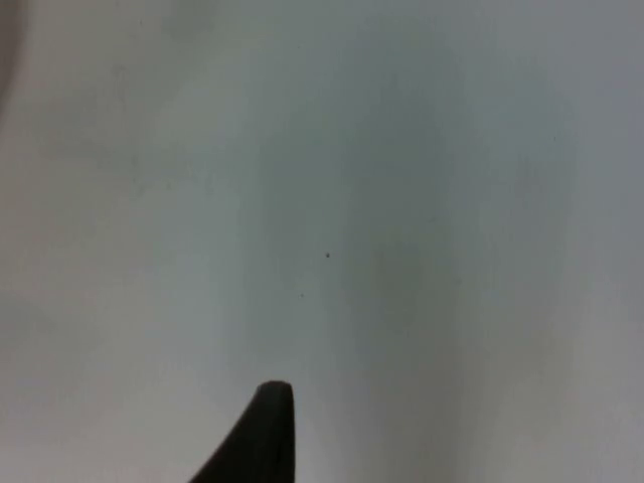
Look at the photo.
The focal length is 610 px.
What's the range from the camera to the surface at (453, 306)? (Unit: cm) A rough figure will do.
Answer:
34 cm, roughly.
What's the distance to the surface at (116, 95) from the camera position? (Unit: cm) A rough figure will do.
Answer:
I'd say 37 cm.
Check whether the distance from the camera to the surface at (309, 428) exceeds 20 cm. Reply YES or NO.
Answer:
YES.
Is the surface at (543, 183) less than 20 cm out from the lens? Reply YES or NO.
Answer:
NO.
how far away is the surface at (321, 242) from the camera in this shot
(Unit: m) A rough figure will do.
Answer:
Around 0.35 m.
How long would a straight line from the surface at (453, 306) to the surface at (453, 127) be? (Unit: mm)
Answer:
It comes to 106 mm.
